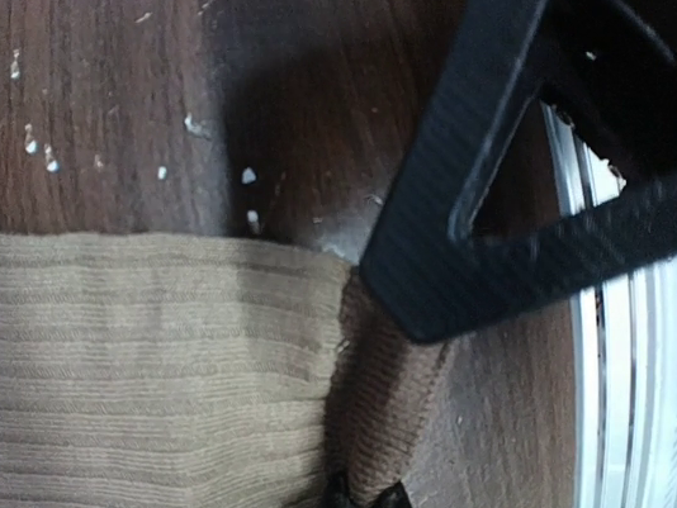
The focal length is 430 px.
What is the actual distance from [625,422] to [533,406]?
0.267 feet

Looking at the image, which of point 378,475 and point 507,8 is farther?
point 378,475

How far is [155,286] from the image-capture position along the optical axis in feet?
0.253

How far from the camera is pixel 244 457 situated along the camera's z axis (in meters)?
0.083

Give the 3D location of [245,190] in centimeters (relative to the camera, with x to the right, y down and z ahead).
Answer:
(-1.9, -1.3, 8.6)

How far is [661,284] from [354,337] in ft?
0.555

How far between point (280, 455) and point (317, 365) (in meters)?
0.022

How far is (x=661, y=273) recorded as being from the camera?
6.49 inches

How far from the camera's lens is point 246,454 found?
8.3 centimetres

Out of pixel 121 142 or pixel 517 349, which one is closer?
pixel 121 142

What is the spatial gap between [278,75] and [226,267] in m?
0.043

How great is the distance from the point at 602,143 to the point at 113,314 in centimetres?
11.7

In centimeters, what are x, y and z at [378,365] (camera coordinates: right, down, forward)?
(0.8, 2.4, 8.8)

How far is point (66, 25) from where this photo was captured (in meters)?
0.068

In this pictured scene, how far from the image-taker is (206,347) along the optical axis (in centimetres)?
8.1

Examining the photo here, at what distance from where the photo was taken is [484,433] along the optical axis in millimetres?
115

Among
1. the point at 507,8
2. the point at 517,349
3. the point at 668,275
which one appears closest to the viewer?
the point at 507,8

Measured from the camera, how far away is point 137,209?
3.00 inches

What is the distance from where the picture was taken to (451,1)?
0.112 meters

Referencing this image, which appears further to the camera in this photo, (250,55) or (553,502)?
(553,502)

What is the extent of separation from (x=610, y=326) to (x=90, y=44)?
0.629 feet

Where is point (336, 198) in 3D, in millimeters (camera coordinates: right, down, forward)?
(0, -12, 95)

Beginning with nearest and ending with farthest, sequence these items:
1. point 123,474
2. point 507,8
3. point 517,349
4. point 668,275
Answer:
point 507,8 < point 123,474 < point 517,349 < point 668,275
